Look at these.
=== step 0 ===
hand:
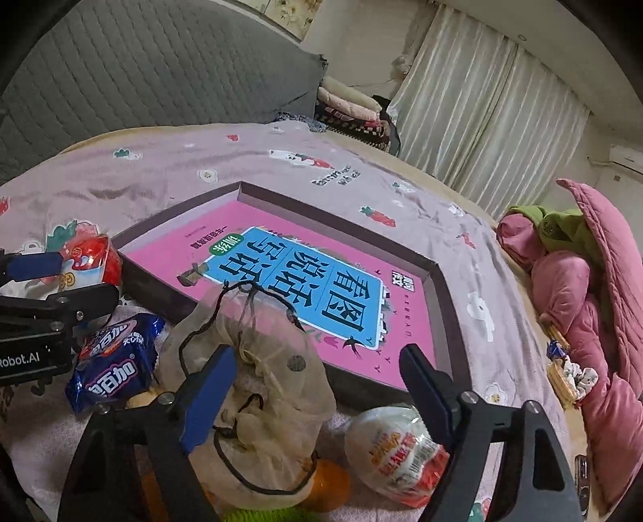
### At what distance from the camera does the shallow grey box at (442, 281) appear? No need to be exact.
28 centimetres

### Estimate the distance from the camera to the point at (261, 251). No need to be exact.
25 centimetres

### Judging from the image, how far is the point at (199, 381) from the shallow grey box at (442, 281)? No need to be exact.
29 centimetres

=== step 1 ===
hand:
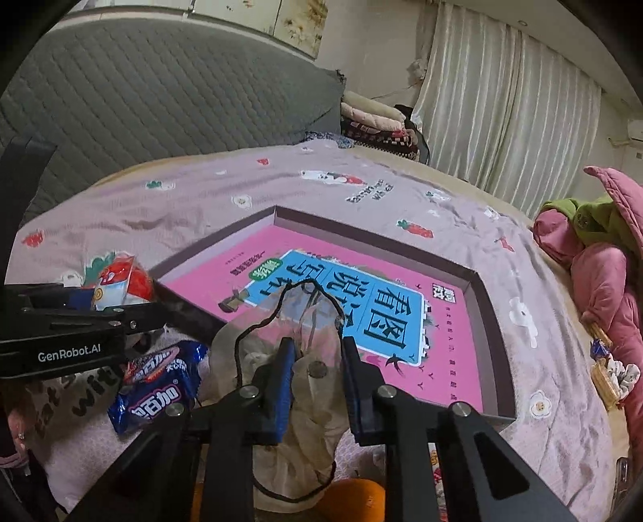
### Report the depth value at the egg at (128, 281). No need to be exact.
13 centimetres

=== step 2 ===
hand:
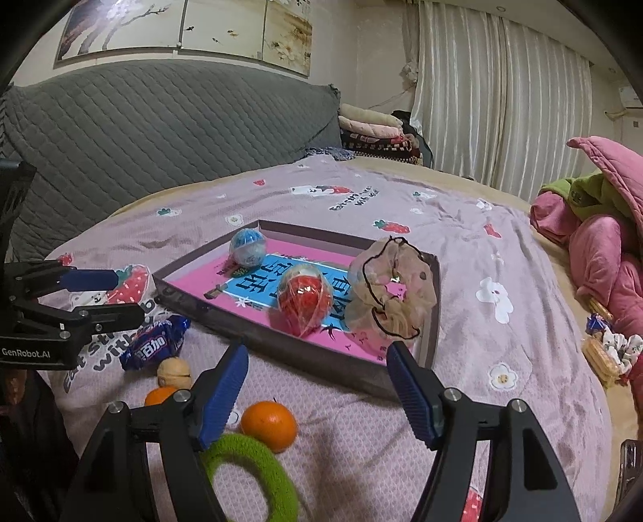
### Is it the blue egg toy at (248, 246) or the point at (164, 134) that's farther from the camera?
the point at (164, 134)

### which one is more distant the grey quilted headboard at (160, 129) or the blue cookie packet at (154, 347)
the grey quilted headboard

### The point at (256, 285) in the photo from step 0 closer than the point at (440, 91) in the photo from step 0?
yes

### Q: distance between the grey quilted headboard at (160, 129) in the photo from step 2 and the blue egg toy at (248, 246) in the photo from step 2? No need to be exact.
75 centimetres

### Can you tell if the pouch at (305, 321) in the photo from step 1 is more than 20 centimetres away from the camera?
no

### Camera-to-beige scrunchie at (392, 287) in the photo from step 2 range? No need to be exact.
23 centimetres

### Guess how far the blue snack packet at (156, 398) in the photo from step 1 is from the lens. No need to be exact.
10 centimetres

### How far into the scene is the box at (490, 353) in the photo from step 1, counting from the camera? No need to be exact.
18 centimetres

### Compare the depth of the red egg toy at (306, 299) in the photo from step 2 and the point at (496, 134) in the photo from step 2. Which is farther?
the point at (496, 134) in the photo from step 2

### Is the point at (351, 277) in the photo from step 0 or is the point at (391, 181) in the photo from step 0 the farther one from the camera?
the point at (391, 181) in the photo from step 0

